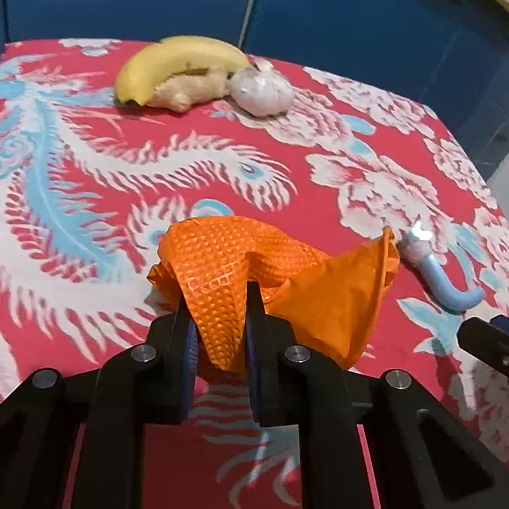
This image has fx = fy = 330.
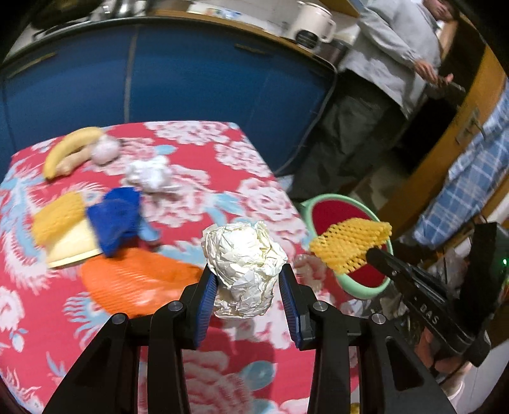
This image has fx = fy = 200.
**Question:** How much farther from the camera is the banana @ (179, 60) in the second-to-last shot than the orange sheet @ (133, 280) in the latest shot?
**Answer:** 12.5 cm

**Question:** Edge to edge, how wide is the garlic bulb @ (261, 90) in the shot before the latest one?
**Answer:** 4.9 cm

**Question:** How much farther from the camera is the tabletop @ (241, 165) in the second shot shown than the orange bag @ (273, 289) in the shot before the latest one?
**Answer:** 22.5 cm

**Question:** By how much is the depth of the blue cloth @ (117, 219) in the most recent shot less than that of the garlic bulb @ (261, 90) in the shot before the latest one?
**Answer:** 9.2 cm

